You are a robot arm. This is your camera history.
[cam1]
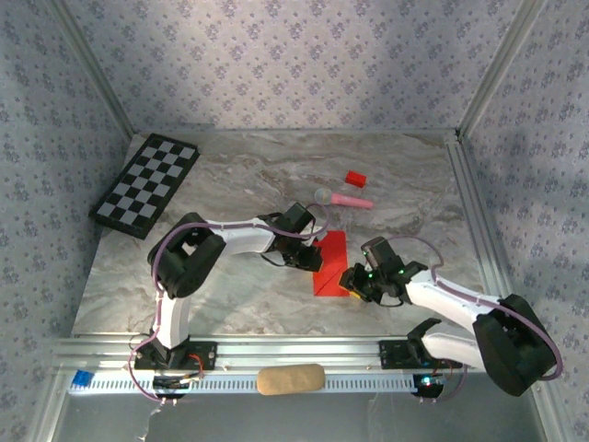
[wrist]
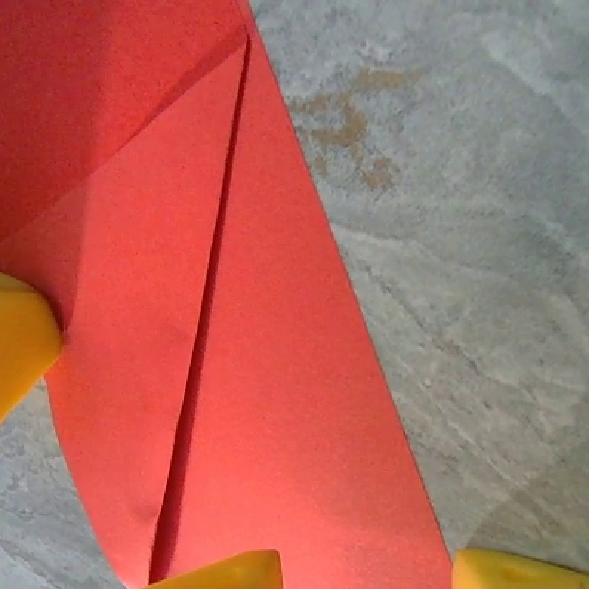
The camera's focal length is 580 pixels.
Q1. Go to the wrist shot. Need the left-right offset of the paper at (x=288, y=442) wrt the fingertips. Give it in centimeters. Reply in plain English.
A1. That's 1.4 cm left.

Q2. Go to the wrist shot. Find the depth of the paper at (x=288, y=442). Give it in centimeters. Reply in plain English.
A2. The paper at (x=288, y=442) sits about 10.2 cm away.

